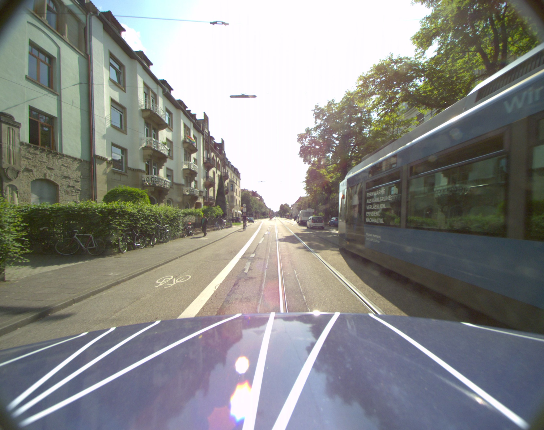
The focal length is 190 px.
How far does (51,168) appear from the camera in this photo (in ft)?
35.1

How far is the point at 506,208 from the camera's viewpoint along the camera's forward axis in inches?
84.9

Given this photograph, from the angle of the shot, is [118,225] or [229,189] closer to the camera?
[118,225]

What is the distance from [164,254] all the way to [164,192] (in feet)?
45.6

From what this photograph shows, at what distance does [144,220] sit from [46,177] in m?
6.58

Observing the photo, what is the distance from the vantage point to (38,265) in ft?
21.2

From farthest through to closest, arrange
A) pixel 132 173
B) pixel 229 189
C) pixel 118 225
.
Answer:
pixel 229 189 > pixel 132 173 > pixel 118 225

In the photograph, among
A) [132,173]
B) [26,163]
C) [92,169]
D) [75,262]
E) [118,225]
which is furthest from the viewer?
[132,173]

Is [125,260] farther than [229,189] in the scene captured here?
No

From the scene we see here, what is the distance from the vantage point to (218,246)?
35.8 ft

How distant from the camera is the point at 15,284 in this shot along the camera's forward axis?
4795 mm

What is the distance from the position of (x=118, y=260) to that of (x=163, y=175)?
52.5 feet

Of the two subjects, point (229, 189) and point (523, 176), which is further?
point (229, 189)

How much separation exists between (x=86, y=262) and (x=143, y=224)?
8.80ft

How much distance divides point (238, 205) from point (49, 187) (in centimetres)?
5408

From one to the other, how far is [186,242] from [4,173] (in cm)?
754

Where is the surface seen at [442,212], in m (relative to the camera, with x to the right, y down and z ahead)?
(5.06, -0.15, 5.71)

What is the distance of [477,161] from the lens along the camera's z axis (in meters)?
2.59

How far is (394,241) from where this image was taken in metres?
4.08

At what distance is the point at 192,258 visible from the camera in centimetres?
807

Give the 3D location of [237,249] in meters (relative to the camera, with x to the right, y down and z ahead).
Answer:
(-1.85, 1.65, 9.80)

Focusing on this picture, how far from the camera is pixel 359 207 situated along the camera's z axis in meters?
5.78

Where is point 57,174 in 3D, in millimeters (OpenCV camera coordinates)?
(-12373, -2443, 10961)
